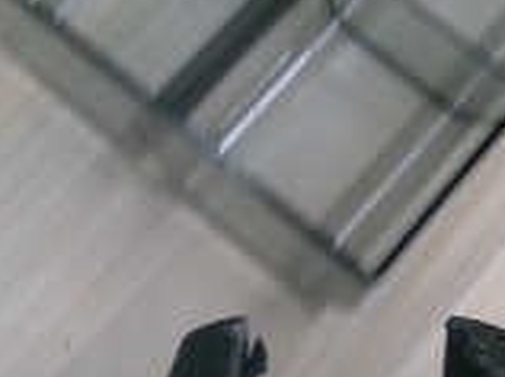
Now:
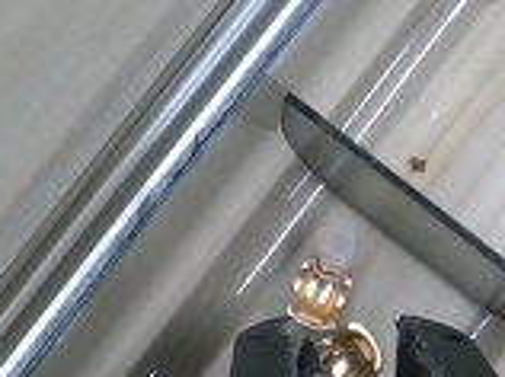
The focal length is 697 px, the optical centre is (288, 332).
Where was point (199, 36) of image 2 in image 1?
out of view
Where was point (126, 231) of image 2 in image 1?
moved
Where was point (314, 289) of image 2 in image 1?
out of view
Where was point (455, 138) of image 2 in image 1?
out of view
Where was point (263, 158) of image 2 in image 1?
out of view
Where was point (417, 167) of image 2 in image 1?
out of view
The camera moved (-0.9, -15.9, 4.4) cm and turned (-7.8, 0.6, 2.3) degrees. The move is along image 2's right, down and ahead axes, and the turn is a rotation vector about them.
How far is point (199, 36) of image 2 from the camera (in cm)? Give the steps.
In image 1: out of view, so can't triangulate
Estimated depth ≈ 8.2 cm
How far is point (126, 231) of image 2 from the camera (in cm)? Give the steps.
In image 1: it moved, so can't triangulate
Estimated depth ≈ 8.0 cm
